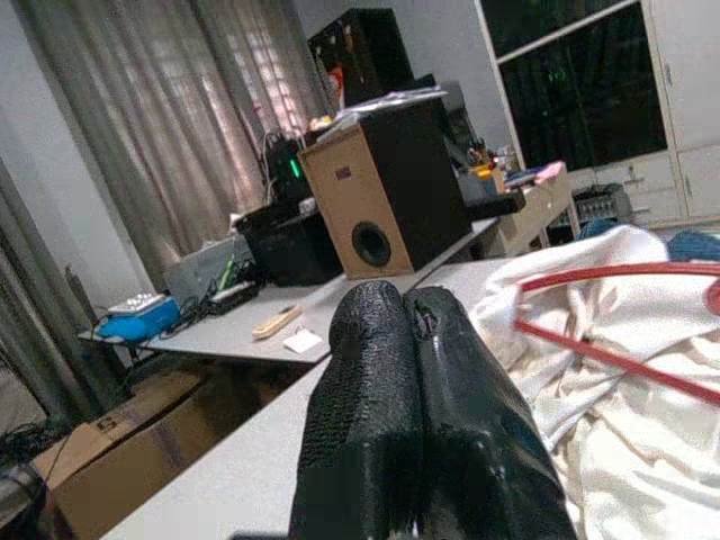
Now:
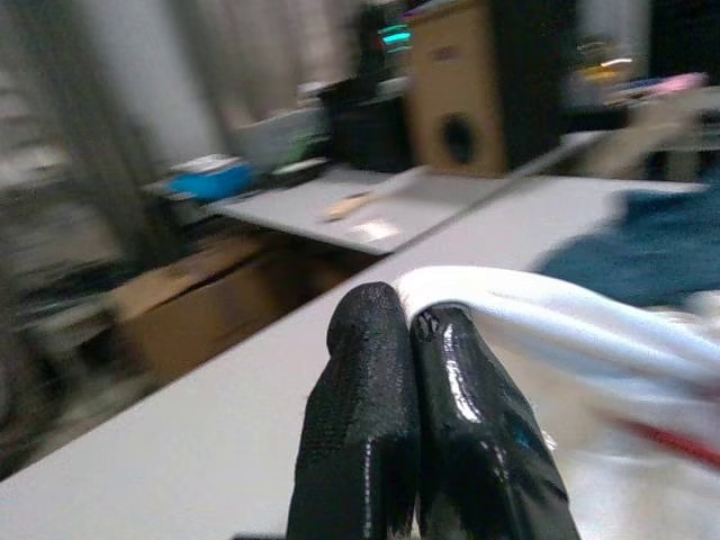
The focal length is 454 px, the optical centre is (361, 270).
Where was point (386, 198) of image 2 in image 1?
[312, 309]
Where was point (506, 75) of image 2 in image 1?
[400, 185]
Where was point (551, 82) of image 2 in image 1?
[441, 184]
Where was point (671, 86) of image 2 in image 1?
[544, 174]
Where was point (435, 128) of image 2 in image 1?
[348, 238]
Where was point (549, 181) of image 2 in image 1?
[456, 269]
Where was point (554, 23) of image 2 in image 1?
[432, 137]
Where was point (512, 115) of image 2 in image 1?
[412, 216]
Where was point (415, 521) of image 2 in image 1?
on the gripper
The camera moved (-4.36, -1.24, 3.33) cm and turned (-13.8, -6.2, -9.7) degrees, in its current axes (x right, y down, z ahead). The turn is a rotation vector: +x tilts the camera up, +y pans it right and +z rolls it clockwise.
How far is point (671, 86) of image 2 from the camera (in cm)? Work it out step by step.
In image 1: (544, 174)
Lens distortion: small
With the camera's turn undone = (544, 174) rotated by (13.8, 6.2, 9.7) degrees = (647, 85)
Disparity in x = 647 - 671 = -24 px
Pixels from centre = 647 - 361 = 286 px
Depth = (focal length * move right - pixels from centre * move ahead) / disparity = (454 * (-4.36) - 286 * 3.33) / (-24) = (-1979.44 - 952.38) / (-24) = -2931.82 / (-24) = 122.2 cm
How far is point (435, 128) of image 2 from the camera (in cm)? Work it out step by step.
In image 1: (348, 238)
Lens distortion: small
With the camera's turn undone = (348, 238) rotated by (13.8, 6.2, 9.7) degrees = (413, 127)
Disparity in x = 413 - 435 = -22 px
Pixels from centre = 413 - 361 = 52 px
Depth = (focal length * move right - pixels from centre * move ahead) / disparity = (454 * (-4.36) - 52 * 3.33) / (-22) = (-1979.44 - 173.16) / (-22) = -2152.6 / (-22) = 97.8 cm
